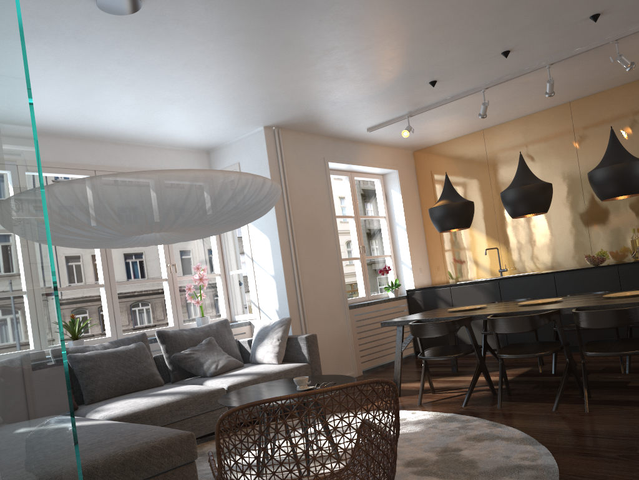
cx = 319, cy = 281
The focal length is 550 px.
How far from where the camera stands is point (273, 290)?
5788 millimetres

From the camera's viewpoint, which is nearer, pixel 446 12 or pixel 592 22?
pixel 446 12

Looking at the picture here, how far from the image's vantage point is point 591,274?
570 centimetres

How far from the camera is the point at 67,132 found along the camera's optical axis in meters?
5.06

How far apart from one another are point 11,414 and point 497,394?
12.6ft

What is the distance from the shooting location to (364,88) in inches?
196

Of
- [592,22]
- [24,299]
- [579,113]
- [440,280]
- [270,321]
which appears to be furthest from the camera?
[440,280]

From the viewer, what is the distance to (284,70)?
14.2ft

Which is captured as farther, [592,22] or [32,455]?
[592,22]

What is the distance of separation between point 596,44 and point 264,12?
2.98 metres

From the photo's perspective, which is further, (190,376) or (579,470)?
(190,376)

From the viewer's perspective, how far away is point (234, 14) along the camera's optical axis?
3383mm

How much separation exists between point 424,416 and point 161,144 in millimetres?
3853

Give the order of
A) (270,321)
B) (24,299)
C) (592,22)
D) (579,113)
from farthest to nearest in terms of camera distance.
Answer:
1. (579,113)
2. (270,321)
3. (592,22)
4. (24,299)

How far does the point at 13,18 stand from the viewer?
119 cm

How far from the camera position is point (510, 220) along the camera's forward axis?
6.94 m

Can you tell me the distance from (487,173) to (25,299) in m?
6.62

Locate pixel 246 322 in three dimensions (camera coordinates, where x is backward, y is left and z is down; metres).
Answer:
(-6.04, 0.80, 0.44)

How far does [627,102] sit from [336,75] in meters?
3.49

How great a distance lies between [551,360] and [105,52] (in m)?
4.85

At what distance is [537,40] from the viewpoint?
4.45m

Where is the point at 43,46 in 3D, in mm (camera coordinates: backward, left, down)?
(-3453, 1724, -1468)

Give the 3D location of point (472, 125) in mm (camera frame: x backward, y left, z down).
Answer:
(-6837, -1898, -1925)
